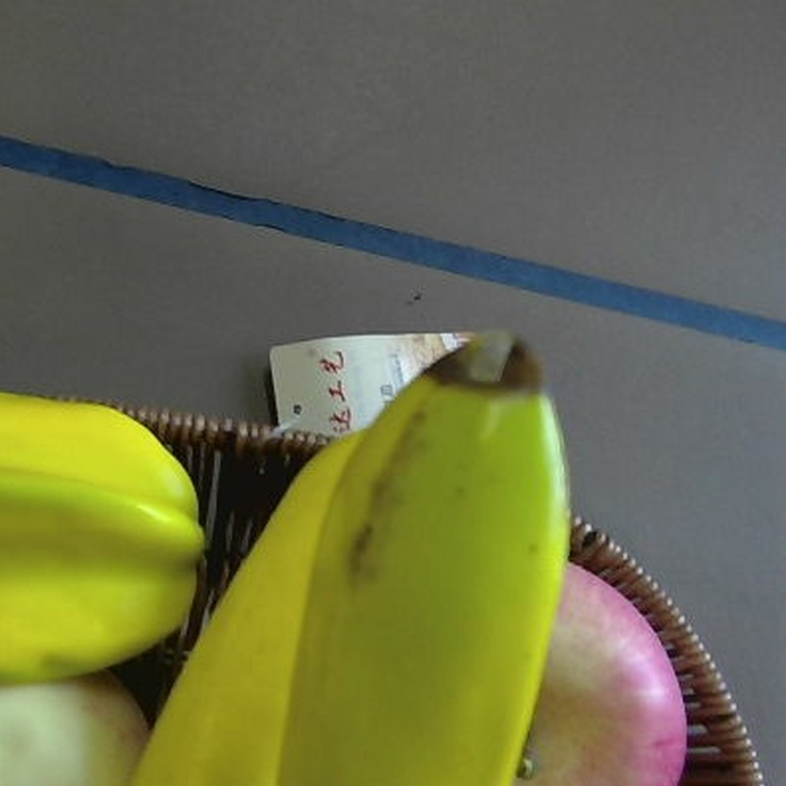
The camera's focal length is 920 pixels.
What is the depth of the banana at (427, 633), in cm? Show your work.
Actual size: about 3.0 cm
Endpoints: (306, 609), (544, 657)
Apparent size = sqrt((544 - 306)^2 + (657 - 609)^2) = 243 px
Distance from the camera = focal length * actual size / apparent size = 920 * 3.0 / 243 = 11.4 cm
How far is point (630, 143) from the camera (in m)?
0.327
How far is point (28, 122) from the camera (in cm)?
30.7
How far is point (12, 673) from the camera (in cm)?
20.7
